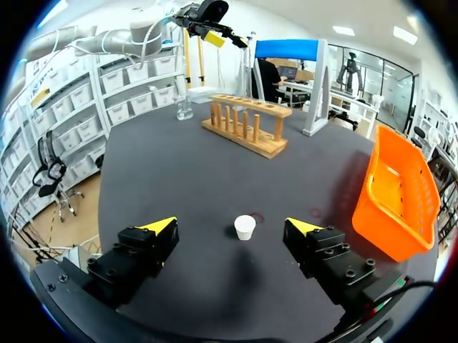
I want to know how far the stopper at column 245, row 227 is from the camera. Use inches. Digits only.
5.7
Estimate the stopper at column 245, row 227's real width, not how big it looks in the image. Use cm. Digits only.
2.1
